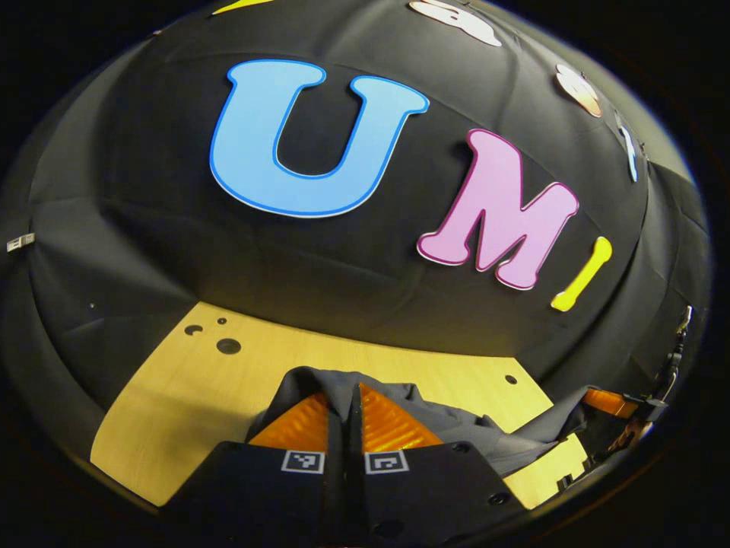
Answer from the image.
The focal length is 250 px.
Tell me how far it is between the spot at 271,342 and the spot at 303,332. Answer in mm. Leave out the unit. 89
What is the depth value of the spot at 407,287? Answer in mm. Leave out the unit. 504
The spot at 303,332 and the spot at 399,276: which is further from the camera? spot at 303,332
For my depth test, please say which of the spot at 519,320 and the spot at 271,342 is the farther object. spot at 519,320
